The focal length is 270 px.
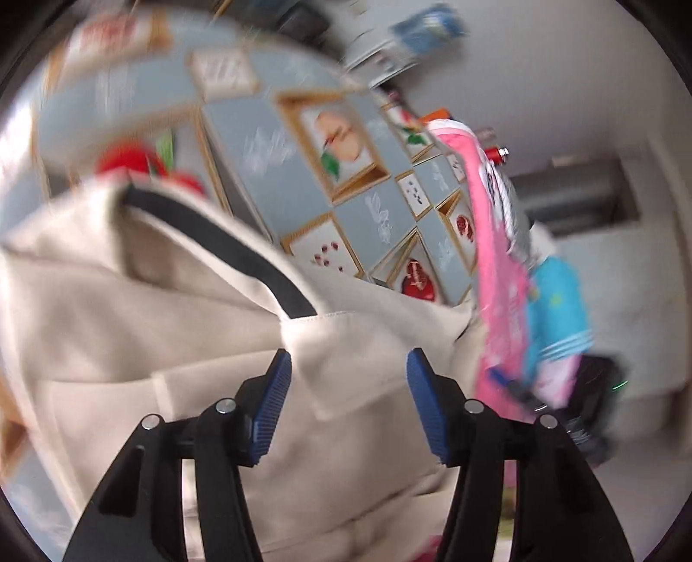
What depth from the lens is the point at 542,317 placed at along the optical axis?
33.46 inches

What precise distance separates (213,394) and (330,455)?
0.109 m

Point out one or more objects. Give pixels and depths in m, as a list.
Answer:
- large beige garment (182, 329): 0.113 m
- tablecloth (260, 143): 0.183 m
- pink garment (493, 242): 0.521 m

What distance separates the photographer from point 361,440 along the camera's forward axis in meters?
0.195

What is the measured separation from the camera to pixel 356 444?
0.628 feet

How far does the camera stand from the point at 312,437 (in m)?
0.164

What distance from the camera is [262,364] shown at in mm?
136

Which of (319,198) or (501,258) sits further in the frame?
(501,258)

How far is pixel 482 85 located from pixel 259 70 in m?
1.904

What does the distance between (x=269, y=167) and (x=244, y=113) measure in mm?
58

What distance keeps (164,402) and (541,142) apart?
8.715ft

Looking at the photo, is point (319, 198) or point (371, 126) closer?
point (319, 198)

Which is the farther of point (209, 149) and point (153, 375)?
point (209, 149)

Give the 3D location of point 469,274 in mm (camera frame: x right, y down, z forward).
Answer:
(206, -26, 409)

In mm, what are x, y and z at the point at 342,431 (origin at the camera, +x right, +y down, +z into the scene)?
(-2, 109, 185)

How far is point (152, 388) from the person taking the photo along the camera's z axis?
0.311 feet

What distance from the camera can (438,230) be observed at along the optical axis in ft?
1.215

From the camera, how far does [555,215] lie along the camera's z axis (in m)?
1.852
